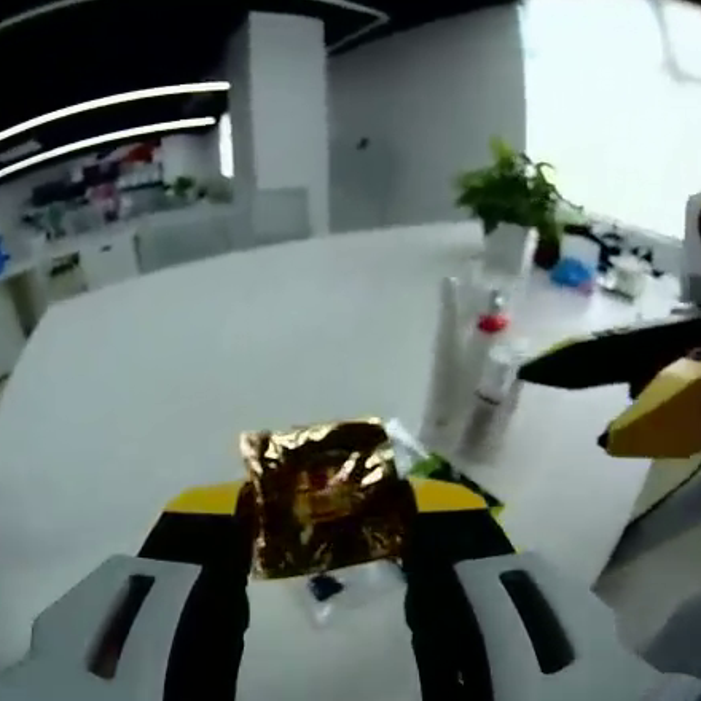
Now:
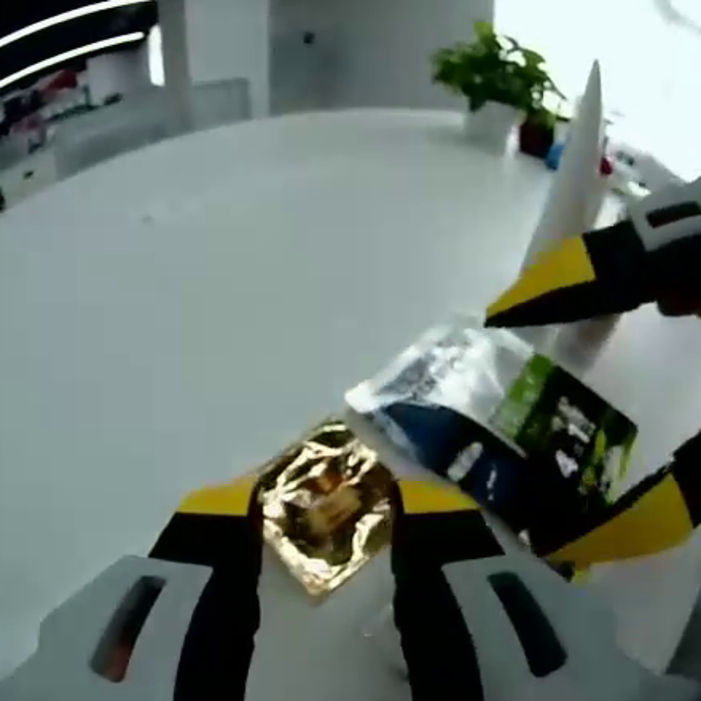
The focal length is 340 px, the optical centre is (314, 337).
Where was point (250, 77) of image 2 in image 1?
[310, 185]
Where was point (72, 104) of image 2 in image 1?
[147, 178]
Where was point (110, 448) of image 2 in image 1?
[181, 472]
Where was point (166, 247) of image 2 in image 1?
[225, 363]
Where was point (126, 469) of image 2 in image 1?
[189, 482]
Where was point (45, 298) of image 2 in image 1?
[140, 381]
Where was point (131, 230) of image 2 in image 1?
[201, 344]
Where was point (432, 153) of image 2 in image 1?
[440, 284]
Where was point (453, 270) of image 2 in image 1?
[403, 395]
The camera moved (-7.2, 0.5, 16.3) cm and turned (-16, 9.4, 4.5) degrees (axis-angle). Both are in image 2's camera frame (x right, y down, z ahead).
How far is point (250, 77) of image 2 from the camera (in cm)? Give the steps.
In image 1: (310, 185)
Lens distortion: too large to triangulate
Depth ≈ 199.9 cm
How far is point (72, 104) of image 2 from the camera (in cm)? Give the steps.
In image 1: (147, 178)
Lens distortion: too large to triangulate
Depth ≈ 291.9 cm
